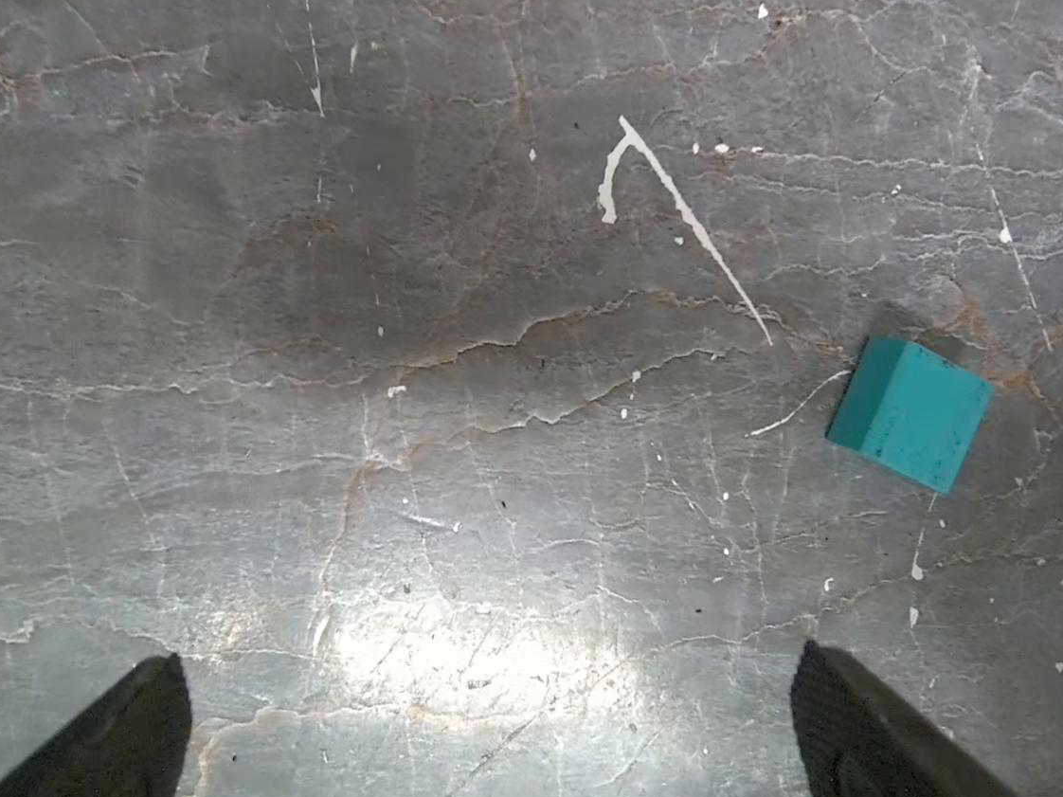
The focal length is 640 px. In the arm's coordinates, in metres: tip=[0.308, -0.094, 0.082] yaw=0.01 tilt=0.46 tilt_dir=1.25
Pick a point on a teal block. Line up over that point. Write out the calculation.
Teal block: at (909, 416)
Spot straight below the gripper: (449, 535)
Gap right in the picture ≈ 0.118 m
Gap up in the picture ≈ 0.029 m
Picture right, in the arm's axes = (cos(yaw), sin(yaw)) = (cos(0.01), sin(0.01)) = (1.000, 0.010)
Picture up, in the arm's axes = (-sin(yaw), cos(yaw)) = (-0.010, 1.000)
Move = gap right × picture right + gap up × picture up = 0.118 × (1.000, 0.010) + 0.029 × (-0.010, 1.000) = (0.118, 0.030) m
Target = tip + move = (0.308, -0.094) + (0.118, 0.030) = (0.426, -0.064) m
Length of the move = √(0.118² + 0.030²) = 0.122 m
Lined up before moving (within 0.02 m)? 0.122 ≥ 0.02, so no
